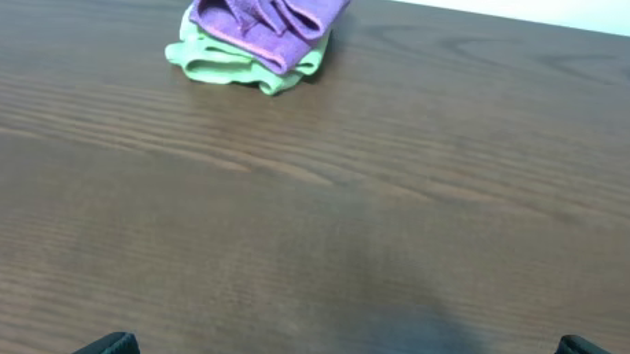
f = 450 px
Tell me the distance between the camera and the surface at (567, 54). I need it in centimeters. 49.3 centimeters
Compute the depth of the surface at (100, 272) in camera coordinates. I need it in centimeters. 26.0 centimeters
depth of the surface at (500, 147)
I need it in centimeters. 36.3 centimeters
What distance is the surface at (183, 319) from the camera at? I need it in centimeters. 24.1 centimeters
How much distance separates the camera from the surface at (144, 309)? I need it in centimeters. 24.4 centimeters
